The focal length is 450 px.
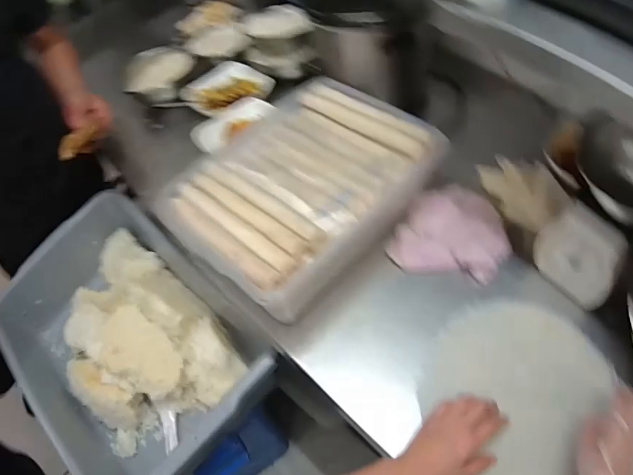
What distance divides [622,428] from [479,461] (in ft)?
0.549

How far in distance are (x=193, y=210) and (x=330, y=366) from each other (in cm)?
27.3

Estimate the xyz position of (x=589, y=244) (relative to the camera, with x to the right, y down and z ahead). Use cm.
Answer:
(33.6, -0.2, 48.4)

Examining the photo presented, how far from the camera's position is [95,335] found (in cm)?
75.4

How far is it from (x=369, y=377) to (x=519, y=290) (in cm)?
24.1

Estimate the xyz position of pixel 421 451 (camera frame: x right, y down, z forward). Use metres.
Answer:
(0.113, 0.227, 0.435)

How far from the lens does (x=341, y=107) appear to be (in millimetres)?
674

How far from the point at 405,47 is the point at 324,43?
0.454 ft

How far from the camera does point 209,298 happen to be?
34.76 inches

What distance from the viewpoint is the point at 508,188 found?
0.645 metres

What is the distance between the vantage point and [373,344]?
556mm

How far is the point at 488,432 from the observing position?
444mm

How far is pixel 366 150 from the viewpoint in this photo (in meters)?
0.628

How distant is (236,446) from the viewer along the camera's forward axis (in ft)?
2.592

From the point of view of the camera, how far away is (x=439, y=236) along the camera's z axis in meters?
0.620

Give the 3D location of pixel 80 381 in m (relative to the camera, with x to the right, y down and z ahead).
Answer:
(-0.470, 0.269, 0.770)
